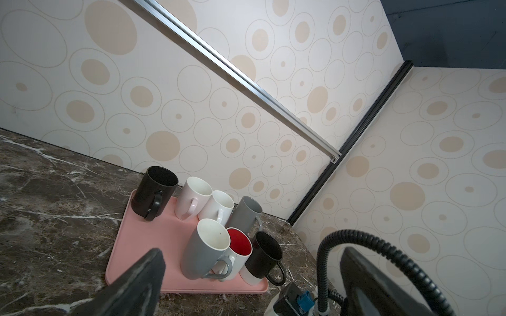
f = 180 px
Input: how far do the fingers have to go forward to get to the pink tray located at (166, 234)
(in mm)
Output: 255
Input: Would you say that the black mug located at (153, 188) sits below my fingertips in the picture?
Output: no
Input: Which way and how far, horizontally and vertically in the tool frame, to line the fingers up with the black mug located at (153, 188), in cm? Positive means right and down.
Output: -22.7, 16.2
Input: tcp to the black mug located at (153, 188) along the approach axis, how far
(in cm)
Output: 28.8
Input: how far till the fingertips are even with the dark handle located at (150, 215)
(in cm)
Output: 24.5
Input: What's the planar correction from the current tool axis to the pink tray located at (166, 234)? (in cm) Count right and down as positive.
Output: -20.6, 26.9
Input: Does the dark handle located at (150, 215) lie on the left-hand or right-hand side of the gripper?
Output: left
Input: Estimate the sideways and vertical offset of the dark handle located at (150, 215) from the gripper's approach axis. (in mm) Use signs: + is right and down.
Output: -224, 202
